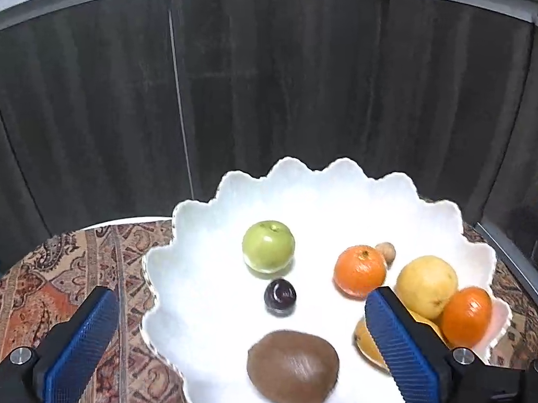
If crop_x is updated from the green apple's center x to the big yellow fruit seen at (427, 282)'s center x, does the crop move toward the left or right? right
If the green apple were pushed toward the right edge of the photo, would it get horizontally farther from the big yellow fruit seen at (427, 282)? no
